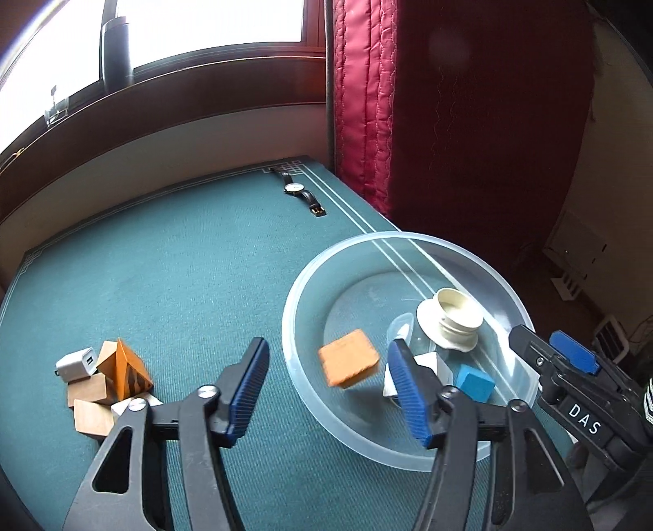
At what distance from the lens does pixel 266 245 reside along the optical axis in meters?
0.290

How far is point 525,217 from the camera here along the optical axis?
0.613m

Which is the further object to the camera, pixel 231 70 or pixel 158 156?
pixel 158 156

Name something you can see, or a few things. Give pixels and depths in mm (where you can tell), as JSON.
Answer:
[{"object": "red curtain", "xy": [367, 102], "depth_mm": 304}, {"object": "orange striped wedge", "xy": [348, 364], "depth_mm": 152}, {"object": "clear bowl", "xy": [310, 400]}, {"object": "green table", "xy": [184, 266], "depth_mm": 260}]

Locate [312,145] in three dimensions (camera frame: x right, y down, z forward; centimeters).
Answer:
(-3.4, -29.5, 50.9)

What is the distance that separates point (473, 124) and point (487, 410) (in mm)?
422

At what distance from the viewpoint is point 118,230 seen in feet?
1.018

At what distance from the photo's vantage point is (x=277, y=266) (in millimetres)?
265

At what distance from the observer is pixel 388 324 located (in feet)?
0.720

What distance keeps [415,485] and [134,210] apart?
548mm

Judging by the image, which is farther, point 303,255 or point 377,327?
point 303,255

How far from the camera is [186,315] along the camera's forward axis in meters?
0.213

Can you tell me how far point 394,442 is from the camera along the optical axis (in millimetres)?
145

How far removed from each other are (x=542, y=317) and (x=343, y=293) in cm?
151.5

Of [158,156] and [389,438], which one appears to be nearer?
[389,438]

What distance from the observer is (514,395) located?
160mm

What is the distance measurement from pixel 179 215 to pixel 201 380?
0.908 feet

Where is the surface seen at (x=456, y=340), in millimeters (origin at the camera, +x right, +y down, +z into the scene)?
(108, 53, 187)
